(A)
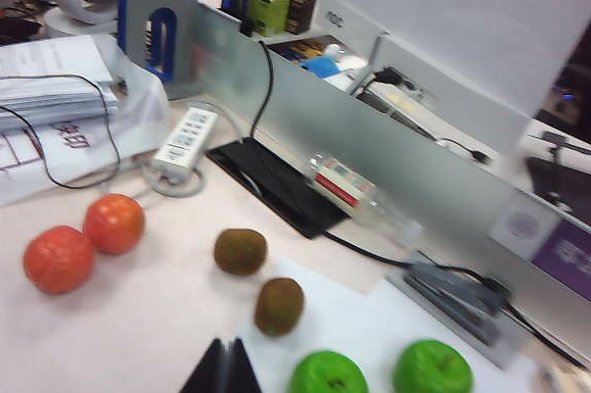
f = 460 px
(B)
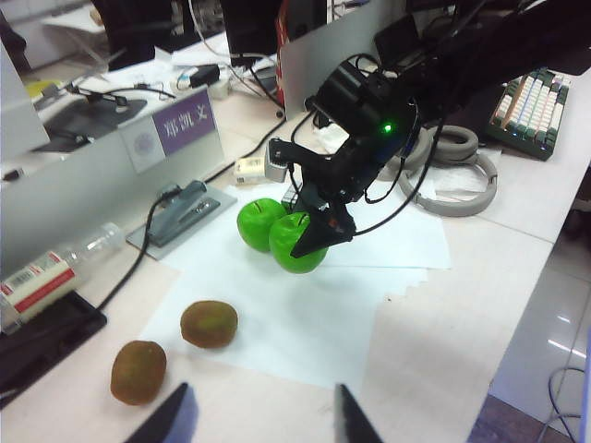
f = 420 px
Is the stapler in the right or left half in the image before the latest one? right
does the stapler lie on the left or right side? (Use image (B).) left
